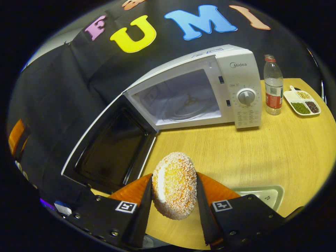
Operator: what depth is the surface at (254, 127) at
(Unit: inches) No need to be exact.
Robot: 11
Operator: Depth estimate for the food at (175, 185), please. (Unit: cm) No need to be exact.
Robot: 10
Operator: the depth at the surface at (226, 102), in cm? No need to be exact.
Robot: 26
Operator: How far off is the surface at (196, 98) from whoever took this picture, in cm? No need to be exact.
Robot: 43
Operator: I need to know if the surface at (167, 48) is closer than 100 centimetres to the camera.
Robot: Yes
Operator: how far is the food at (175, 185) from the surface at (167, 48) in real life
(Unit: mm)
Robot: 730
